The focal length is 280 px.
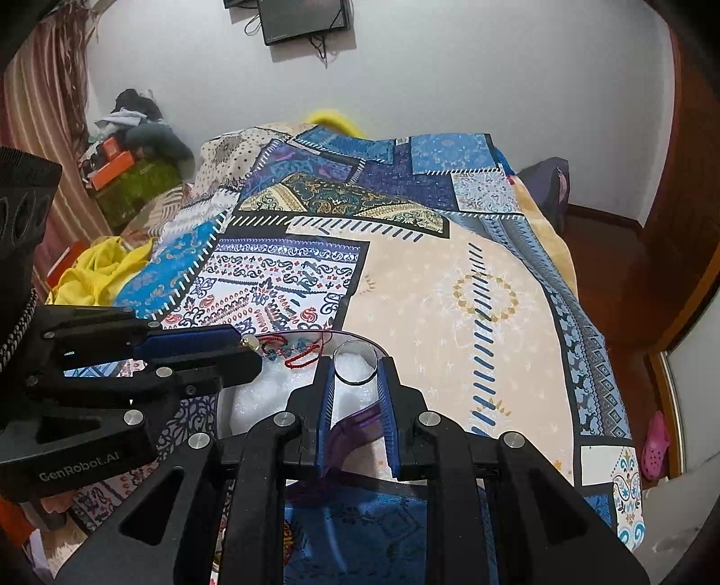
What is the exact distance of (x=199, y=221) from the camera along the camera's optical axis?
1.582 ft

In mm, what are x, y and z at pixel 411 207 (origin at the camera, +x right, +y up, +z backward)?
(69, 101, -296)

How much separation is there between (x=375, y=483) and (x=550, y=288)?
0.732 feet

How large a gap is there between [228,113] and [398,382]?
64.68 inches

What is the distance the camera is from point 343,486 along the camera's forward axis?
116mm

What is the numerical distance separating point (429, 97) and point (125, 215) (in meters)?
1.763

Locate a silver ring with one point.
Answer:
(356, 362)

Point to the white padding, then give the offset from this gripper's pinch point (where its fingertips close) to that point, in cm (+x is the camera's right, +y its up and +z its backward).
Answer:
(270, 396), offset (-4.6, -2.0, -1.8)

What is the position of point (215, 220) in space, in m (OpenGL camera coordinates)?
(-0.162, 0.093, -0.299)

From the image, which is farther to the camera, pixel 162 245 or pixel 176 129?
pixel 176 129

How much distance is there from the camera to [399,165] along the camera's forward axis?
58.1 centimetres

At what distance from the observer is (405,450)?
0.069 meters

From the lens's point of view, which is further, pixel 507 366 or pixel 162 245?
pixel 162 245

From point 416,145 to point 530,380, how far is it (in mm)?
629

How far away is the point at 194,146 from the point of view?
4.362 feet

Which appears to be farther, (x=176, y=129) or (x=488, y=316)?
(x=176, y=129)

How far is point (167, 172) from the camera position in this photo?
1.318 meters

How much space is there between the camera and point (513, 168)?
3.749 ft

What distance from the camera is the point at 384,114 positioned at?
1.108 m
